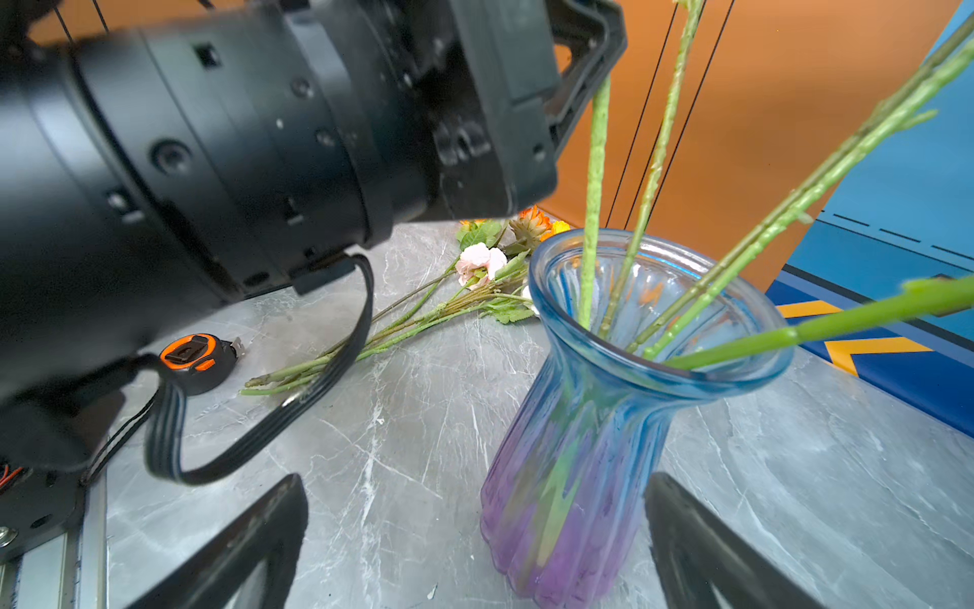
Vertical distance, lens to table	29.7 cm
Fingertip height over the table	20.1 cm
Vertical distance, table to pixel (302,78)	28.6 cm
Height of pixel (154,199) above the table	26.9 cm
